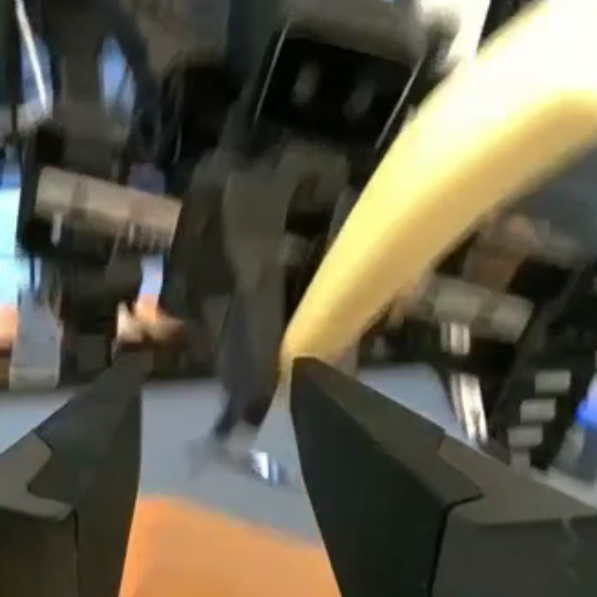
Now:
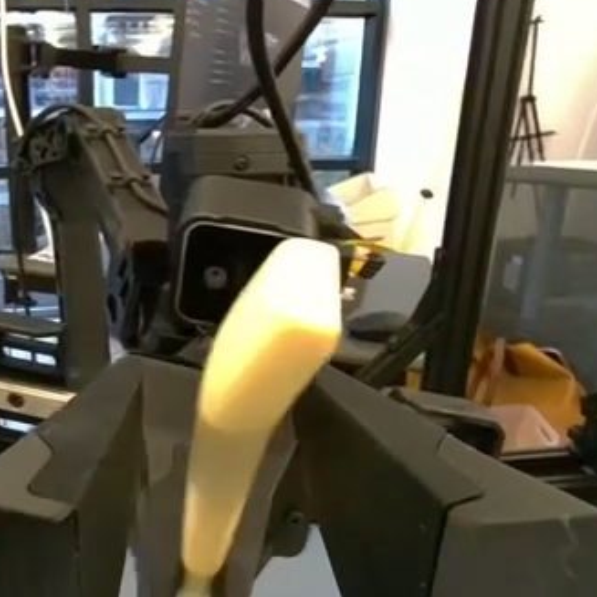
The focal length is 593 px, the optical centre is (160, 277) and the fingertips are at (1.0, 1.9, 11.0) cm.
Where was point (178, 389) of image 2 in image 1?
[264, 196]
